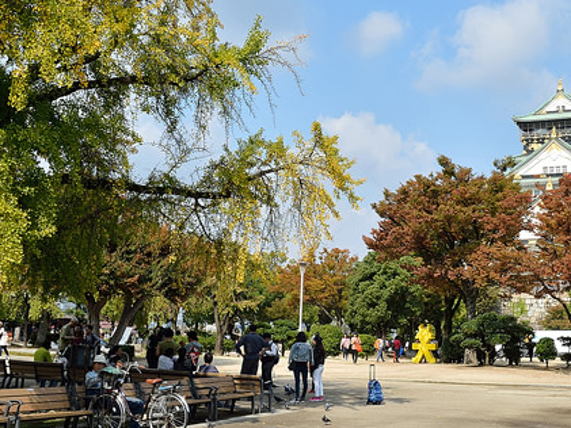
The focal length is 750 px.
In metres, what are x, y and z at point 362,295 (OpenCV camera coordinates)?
(4.91, 5.14, 47.54)

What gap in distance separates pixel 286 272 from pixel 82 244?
43.4 m

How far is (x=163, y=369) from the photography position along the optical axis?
1690 cm

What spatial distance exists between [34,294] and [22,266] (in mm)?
2213

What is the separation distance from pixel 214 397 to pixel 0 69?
6.42 metres

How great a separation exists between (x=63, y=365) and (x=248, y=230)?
6.13 m

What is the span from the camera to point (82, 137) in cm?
1222

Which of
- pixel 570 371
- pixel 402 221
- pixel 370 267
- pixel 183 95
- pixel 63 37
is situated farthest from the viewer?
pixel 370 267

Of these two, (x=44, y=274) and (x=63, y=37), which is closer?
(x=63, y=37)

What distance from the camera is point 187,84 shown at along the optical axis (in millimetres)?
12820

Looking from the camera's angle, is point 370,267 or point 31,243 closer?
point 31,243

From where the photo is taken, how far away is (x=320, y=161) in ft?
46.9

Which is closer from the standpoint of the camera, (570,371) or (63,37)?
(63,37)

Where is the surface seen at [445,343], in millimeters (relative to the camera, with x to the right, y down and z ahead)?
(8345, 6740, 38995)

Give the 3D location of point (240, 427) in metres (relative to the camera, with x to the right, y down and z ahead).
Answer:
(-0.71, 3.55, 13.02)

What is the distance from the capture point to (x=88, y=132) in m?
12.2

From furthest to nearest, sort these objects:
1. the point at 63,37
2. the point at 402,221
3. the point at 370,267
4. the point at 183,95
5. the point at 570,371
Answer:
the point at 370,267 > the point at 402,221 > the point at 570,371 > the point at 183,95 > the point at 63,37

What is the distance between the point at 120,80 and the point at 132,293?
2030 centimetres

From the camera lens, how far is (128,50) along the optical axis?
1205cm

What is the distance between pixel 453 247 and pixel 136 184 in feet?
87.6

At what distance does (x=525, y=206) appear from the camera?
121 feet

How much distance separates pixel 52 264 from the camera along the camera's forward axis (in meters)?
13.8

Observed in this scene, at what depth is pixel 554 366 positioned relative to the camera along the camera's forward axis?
36.7 meters
